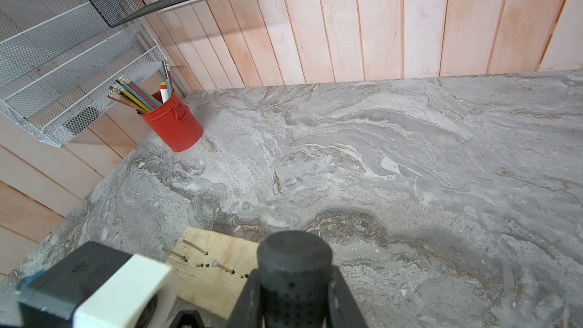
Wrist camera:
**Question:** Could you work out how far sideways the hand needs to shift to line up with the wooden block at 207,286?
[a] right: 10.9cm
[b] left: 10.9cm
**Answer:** b

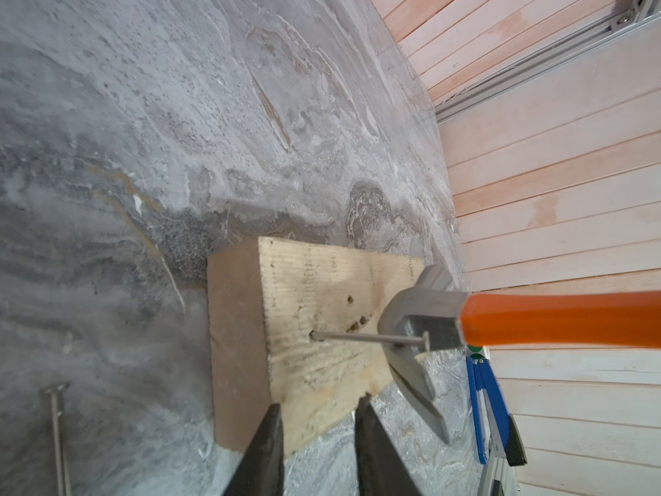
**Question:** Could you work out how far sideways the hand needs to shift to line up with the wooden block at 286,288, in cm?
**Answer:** Left: 1.4cm.

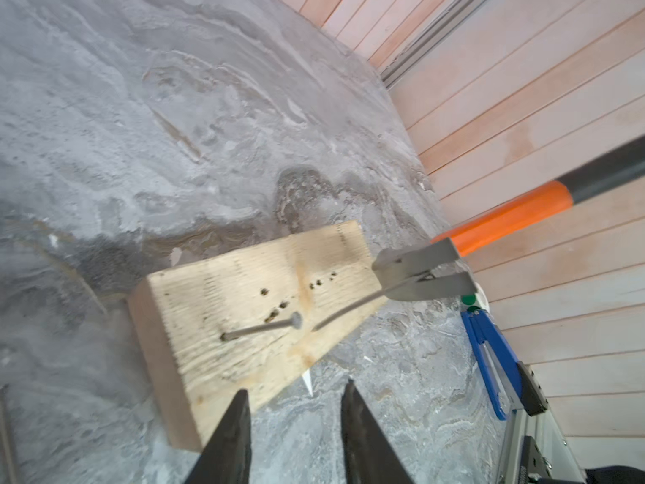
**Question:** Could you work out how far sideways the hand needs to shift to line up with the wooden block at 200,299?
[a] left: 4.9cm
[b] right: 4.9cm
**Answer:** a

